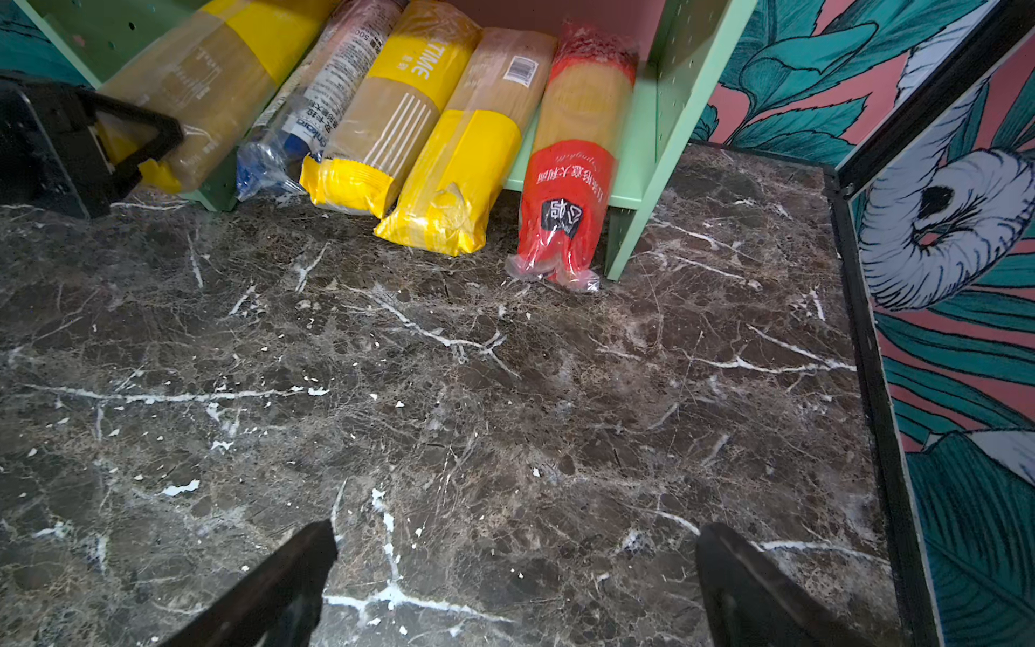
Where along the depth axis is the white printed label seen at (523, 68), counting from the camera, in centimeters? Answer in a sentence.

Relative to the camera, the white printed label seen at (523, 68) sits at a depth of 34.2 centimeters.

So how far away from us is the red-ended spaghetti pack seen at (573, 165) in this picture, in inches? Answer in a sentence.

The estimated depth of the red-ended spaghetti pack seen at (573, 165) from the camera is 10.5 inches.

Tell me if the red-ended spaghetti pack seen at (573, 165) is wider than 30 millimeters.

Yes.

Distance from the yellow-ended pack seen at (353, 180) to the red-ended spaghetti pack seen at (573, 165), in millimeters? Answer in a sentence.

A string stretched from the red-ended spaghetti pack seen at (573, 165) to the yellow-ended pack seen at (353, 180) would measure 167 millimeters.

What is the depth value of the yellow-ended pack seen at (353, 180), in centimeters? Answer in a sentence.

Along the camera's viewing axis, the yellow-ended pack seen at (353, 180) is 27.8 centimeters out.

